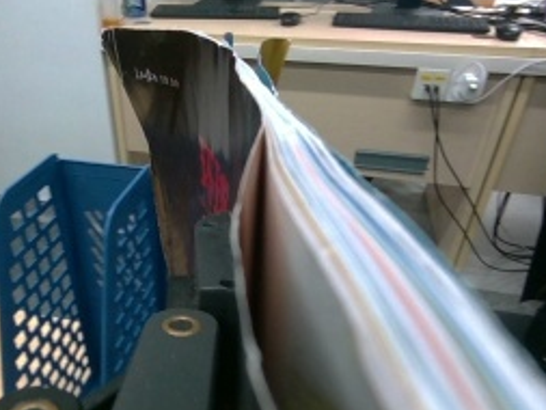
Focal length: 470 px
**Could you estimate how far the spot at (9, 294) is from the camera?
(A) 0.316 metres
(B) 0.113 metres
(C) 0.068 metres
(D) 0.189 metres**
A

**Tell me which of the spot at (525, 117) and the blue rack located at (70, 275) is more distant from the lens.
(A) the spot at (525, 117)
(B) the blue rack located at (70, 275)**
A

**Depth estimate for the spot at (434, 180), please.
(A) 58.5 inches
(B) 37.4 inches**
A

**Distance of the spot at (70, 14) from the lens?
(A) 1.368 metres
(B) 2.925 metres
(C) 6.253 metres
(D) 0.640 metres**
A

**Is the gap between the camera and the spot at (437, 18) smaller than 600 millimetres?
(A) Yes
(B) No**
B

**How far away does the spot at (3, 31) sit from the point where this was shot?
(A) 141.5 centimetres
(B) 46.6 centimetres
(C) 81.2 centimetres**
A

